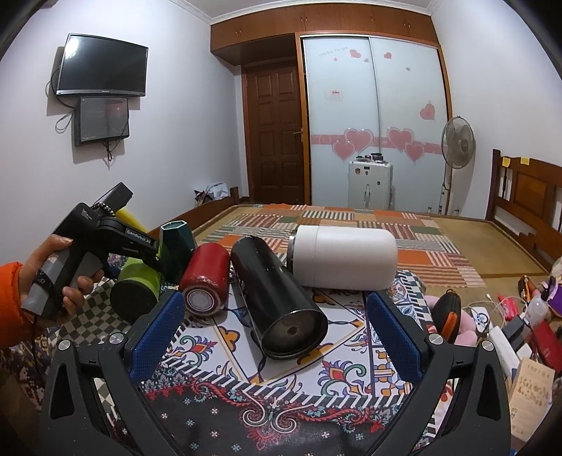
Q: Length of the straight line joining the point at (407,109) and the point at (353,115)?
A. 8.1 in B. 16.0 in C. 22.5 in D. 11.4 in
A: C
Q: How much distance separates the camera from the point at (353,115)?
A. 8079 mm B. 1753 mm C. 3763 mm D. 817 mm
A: B
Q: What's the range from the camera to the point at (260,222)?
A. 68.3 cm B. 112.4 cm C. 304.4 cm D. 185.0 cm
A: B
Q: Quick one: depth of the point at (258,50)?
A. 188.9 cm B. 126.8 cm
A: A
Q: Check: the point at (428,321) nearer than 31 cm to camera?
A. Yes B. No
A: A
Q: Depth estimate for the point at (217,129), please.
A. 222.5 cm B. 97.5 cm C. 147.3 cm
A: A
